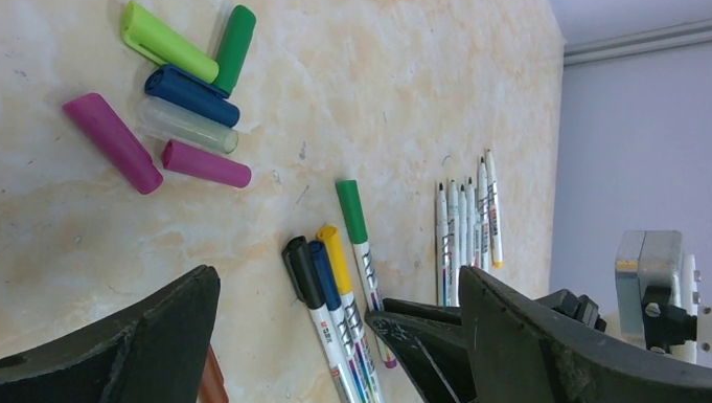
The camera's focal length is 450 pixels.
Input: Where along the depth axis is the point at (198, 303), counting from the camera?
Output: Looks like 125 mm.
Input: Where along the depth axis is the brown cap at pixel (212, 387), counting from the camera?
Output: Looks like 191 mm.
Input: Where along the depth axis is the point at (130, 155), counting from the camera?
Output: Looks like 162 mm.
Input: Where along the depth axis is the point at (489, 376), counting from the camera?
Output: Looks like 118 mm.
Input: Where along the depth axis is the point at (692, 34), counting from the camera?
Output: Looks like 729 mm.
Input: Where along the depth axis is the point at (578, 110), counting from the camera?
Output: Looks like 828 mm.
